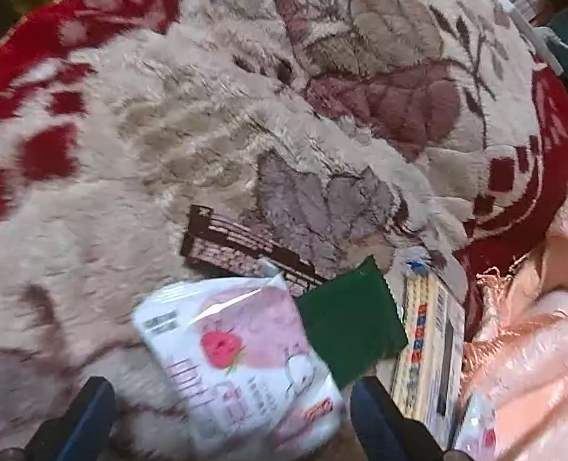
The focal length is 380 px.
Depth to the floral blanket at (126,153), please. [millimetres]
Approx. 155 millimetres.
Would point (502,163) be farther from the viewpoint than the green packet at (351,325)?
Yes.
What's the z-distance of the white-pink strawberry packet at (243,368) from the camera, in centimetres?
Approx. 12.2 centimetres.
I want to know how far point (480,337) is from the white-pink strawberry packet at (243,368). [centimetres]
Approx. 22.7 centimetres.
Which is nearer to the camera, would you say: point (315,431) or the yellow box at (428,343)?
Point (315,431).
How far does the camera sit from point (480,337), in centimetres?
Approx. 26.6 centimetres.
